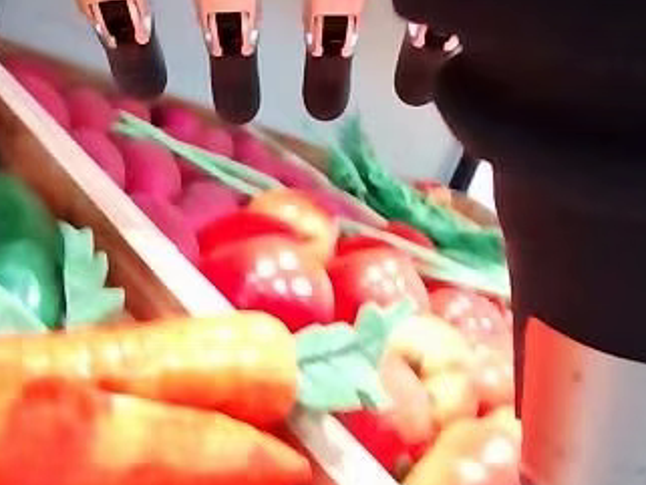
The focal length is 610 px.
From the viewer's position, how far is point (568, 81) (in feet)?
0.202

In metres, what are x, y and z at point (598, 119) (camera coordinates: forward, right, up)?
(0.063, 0.028, 0.012)

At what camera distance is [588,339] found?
86 millimetres

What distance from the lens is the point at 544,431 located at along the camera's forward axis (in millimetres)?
101

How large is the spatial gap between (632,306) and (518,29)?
1.48 inches

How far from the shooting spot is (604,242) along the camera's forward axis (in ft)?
0.236

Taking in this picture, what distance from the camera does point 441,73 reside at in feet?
0.242

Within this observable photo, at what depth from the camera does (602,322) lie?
3.22 inches

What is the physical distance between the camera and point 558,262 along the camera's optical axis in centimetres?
7.8

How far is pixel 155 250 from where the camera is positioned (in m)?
0.266

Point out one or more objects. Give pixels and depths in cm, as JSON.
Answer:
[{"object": "carrots", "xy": [59, 439], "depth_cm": 13.7}]

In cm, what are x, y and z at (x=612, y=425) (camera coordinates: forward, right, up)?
(9.2, 4.3, -2.7)
